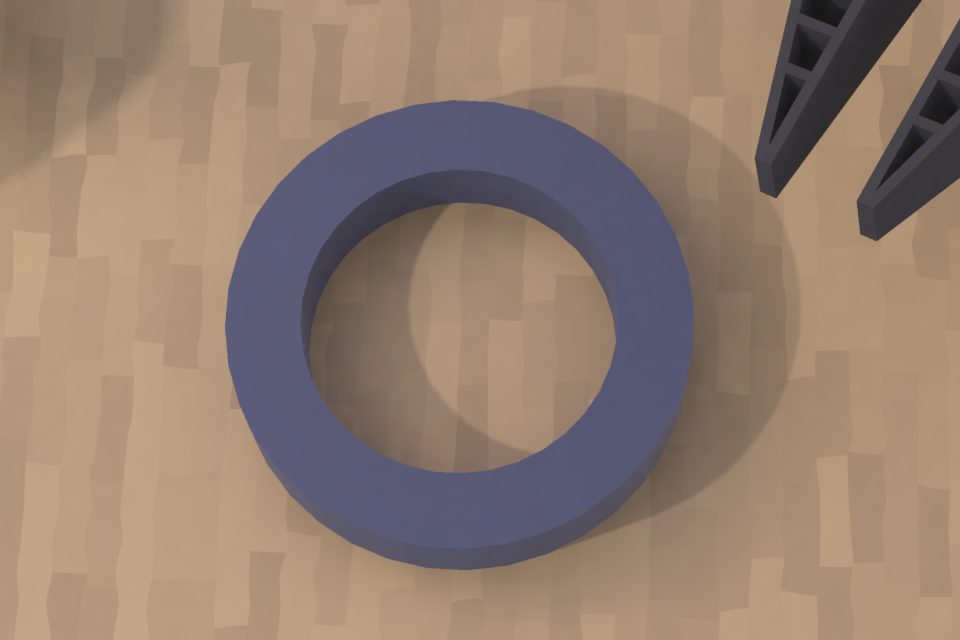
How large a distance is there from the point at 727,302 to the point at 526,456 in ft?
0.21

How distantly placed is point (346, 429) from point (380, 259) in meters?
0.06

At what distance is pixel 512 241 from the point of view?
2.294ft

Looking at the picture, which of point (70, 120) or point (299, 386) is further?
point (70, 120)

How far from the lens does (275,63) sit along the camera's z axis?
71.5cm

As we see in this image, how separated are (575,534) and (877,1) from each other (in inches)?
6.28

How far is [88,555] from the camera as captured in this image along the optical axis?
679 mm

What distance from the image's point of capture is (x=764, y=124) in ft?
1.87

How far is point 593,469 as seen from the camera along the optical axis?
0.66m

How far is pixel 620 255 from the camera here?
672 mm

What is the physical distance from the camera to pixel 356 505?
25.82 inches

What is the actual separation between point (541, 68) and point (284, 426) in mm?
120

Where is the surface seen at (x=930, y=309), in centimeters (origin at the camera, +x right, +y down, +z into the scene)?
(11.1, -0.3, 69.1)

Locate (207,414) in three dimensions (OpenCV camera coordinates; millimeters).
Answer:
(-67, 23, 689)

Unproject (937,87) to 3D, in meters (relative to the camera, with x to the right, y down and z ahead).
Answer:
(0.093, -0.047, 0.565)

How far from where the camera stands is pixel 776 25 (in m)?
0.71

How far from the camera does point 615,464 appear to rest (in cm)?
65.7

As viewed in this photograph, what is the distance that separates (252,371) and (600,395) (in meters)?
0.08

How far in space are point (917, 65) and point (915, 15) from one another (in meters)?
0.01

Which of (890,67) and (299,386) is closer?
(299,386)
